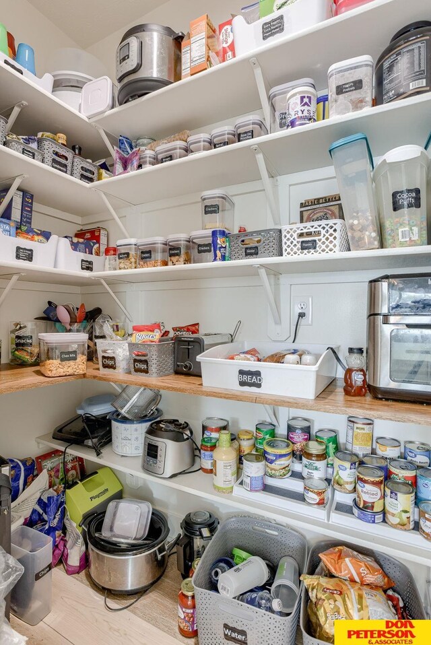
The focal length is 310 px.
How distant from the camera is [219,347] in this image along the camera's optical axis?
3.92 ft

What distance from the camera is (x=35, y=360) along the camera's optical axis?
1.56m

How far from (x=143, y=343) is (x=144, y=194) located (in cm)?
81

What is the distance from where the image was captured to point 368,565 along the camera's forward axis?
1098 mm

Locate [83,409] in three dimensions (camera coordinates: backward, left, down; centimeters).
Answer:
(-168, 71, 47)

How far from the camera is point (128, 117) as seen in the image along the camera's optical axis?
4.73ft

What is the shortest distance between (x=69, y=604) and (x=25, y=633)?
162 millimetres

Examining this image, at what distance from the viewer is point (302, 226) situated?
1048 mm

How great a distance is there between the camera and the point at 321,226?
101 centimetres

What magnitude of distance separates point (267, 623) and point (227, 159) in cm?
161

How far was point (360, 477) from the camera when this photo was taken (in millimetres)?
1008

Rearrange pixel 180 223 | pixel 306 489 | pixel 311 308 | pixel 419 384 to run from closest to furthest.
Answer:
1. pixel 419 384
2. pixel 306 489
3. pixel 311 308
4. pixel 180 223

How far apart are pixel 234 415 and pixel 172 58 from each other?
5.27ft

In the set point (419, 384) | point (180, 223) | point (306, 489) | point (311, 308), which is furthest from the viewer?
point (180, 223)

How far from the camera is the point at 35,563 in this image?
1.22 m

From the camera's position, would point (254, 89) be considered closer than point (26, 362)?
Yes

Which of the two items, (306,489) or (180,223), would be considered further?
(180,223)

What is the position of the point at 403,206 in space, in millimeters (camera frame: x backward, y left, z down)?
(-886, -535, -330)

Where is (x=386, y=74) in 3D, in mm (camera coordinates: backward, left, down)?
(-912, -499, -725)

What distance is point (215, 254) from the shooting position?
47.7 inches

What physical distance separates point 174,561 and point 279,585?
65cm

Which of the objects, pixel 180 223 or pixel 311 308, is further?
pixel 180 223

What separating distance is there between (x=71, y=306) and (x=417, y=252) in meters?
1.62
